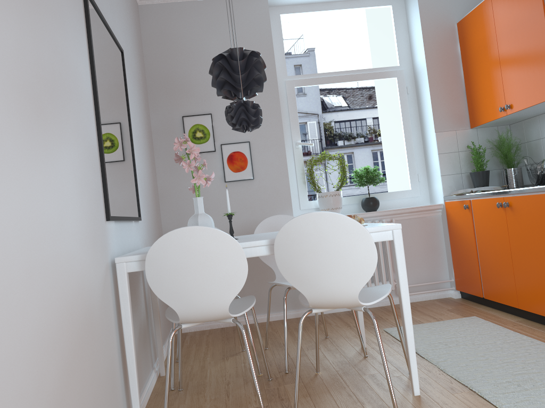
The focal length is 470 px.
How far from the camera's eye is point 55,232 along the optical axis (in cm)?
143

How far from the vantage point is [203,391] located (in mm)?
2468

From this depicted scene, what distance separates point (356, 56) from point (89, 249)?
331 centimetres

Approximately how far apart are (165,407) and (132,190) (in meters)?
1.22

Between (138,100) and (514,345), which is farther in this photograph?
(138,100)

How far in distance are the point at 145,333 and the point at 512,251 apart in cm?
240

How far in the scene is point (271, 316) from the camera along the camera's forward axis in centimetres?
391

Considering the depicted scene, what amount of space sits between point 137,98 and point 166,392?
6.82 feet

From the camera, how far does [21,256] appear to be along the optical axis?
1.17 meters

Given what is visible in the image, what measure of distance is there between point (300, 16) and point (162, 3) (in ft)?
4.03

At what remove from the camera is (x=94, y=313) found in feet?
5.67

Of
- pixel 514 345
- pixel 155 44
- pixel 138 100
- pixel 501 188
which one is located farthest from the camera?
pixel 155 44

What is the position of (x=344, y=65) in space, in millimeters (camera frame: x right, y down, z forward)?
(778, -1211, 4281)

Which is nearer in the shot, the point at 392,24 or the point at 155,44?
the point at 155,44

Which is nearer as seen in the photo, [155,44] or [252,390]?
[252,390]

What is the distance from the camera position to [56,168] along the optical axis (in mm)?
1493

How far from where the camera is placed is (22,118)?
4.17 ft

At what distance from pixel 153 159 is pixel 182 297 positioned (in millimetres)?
2044

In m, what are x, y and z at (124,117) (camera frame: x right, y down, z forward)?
(-0.77, -0.47, 2.72)

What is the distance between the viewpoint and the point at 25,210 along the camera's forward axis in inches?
48.3

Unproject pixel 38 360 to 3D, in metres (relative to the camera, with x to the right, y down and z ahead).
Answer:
(-0.56, 0.41, 1.20)

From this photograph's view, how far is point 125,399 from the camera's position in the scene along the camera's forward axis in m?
2.04

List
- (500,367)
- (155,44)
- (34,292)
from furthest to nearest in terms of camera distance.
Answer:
(155,44), (500,367), (34,292)
